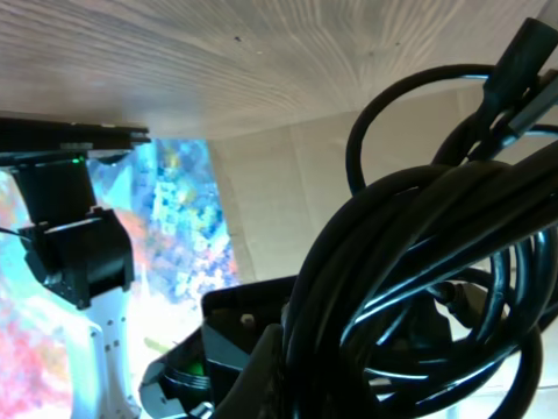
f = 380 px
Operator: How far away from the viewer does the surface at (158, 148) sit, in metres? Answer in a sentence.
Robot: The camera sees the surface at (158, 148) at a depth of 1.013m.
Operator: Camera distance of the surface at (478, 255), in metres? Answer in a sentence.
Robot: Along the camera's viewing axis, the surface at (478, 255) is 0.083m out.
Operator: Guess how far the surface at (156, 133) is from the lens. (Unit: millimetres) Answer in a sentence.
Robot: The camera is separated from the surface at (156, 133) by 588mm.
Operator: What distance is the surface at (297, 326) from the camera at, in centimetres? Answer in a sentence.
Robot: From the lens, the surface at (297, 326) is about 8.1cm away.
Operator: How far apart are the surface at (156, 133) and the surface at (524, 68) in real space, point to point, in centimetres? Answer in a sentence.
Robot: From the surface at (156, 133) to the surface at (524, 68) it is 54.9cm.
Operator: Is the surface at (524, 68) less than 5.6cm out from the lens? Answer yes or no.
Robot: No.
